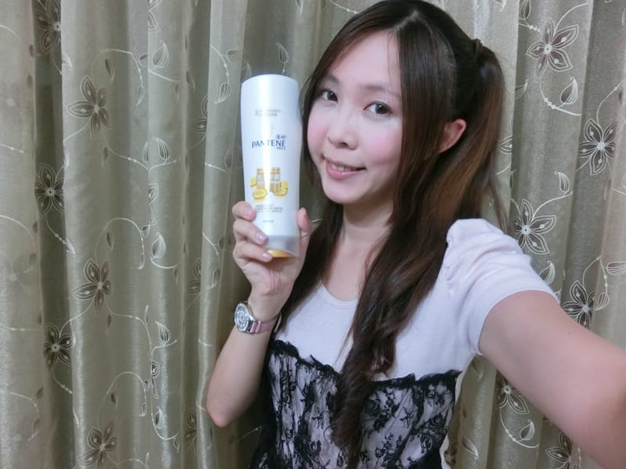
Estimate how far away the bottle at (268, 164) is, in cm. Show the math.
Edge pixels: (269, 74), (277, 256)
Physical span ≈ 20.7 cm
Span in pixels = √((277 − 269)² + (256 − 74)²) = 182 px
Focal length ≈ 430 px
Depth = focal length × physical span / span in pixels = 430 × 20.7 / 182 = 48.9 cm
